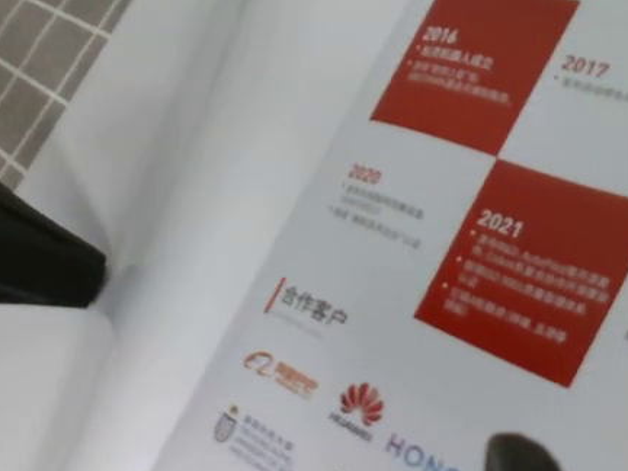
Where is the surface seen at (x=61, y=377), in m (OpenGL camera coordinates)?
(-0.097, -0.055, -0.336)

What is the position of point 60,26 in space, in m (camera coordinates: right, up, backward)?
(-0.133, 0.109, -0.464)

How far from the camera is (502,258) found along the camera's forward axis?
229mm

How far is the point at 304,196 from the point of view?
0.280m

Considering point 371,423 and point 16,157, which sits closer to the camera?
point 371,423

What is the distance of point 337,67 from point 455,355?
0.370 feet

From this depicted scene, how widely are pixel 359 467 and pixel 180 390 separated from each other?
2.91 inches

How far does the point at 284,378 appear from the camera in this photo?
0.252 m

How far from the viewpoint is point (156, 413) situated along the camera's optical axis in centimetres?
27.7

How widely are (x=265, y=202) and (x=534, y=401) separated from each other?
11.3cm

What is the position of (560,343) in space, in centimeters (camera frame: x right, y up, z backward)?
(5.9, -2.6, -21.1)

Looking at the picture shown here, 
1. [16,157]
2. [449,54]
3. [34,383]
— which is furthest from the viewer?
[16,157]

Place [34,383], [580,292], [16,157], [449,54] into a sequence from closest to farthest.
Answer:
[580,292] → [449,54] → [34,383] → [16,157]

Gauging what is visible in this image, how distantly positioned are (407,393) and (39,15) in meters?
0.349

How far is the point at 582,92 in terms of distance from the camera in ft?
0.774

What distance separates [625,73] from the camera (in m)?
0.231

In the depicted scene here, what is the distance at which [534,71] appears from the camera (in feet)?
0.812

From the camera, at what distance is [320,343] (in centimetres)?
25.0

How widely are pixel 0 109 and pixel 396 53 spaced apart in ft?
0.880

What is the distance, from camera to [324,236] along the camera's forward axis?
0.876 ft

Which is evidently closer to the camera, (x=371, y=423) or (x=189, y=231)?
(x=371, y=423)

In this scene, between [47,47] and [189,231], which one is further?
[47,47]
